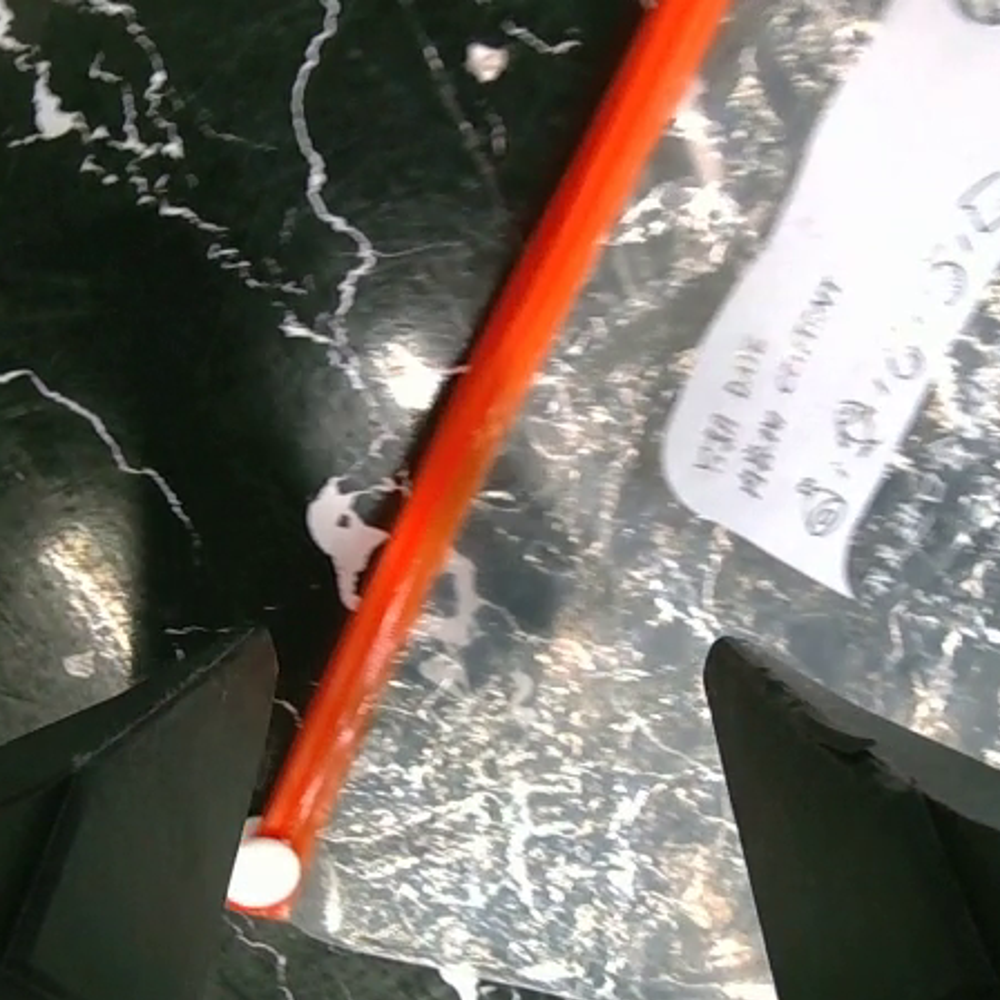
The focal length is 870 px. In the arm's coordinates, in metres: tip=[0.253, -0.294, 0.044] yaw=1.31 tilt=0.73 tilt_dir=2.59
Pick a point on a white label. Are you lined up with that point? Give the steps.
White label: pixel (940, 146)
Spot straight below the gripper: (451, 610)
Gap right in the picture ≈ 0.105 m
Gap up in the picture ≈ 0.098 m
Picture right, in the arm's axes = (cos(yaw), sin(yaw)) = (cos(1.31), sin(1.31)) = (0.258, 0.966)
Picture up, in the arm's axes = (-sin(yaw), cos(yaw)) = (-0.966, 0.258)
Move = gap right · picture right + gap up · picture up = 0.105 · (0.258, 0.966) + 0.098 · (-0.966, 0.258) = (-0.068, 0.127) m
Goal = tip + move = (0.253, -0.294) + (-0.068, 0.127) = (0.185, -0.167) m
Length of the move = √((-0.068)² + 0.127²) = 0.144 m
Lined up (within 0.02 m)? 0.144 ≥ 0.02, so no
